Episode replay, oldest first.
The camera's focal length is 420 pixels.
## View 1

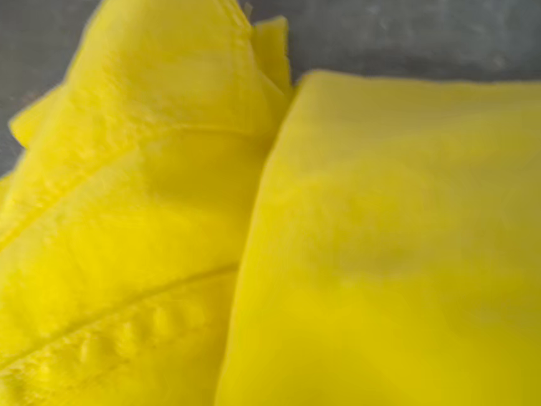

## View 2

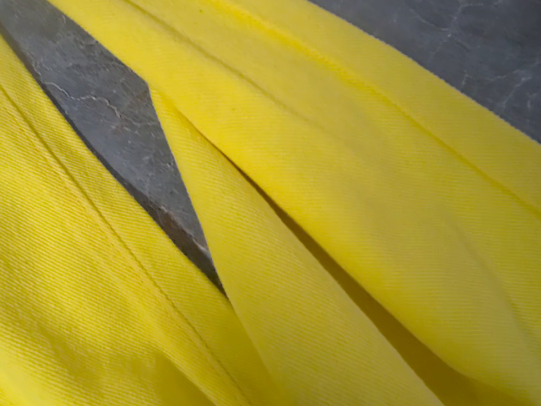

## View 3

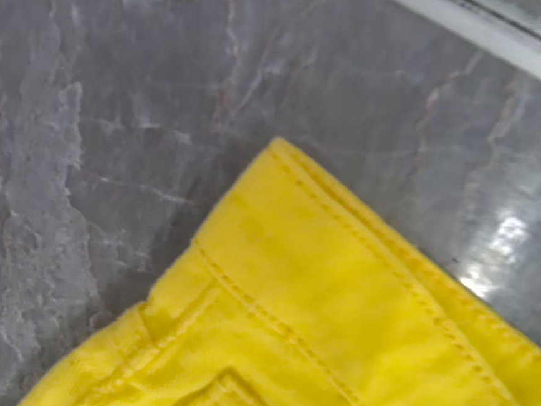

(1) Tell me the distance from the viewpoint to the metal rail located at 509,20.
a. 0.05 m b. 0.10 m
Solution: b.
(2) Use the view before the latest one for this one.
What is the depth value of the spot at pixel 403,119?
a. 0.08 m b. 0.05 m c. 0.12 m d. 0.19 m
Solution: d.
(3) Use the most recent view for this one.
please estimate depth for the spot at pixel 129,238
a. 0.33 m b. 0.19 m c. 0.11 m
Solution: c.
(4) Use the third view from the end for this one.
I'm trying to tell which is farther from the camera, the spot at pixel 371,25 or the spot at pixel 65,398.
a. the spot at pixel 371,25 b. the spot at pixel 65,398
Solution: a.
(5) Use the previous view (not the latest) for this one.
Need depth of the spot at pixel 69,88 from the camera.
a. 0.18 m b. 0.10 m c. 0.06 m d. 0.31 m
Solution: a.
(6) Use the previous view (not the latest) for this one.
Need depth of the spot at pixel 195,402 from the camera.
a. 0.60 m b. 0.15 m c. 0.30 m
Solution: b.
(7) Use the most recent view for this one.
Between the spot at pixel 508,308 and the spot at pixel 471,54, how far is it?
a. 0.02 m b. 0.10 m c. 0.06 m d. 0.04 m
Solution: c.
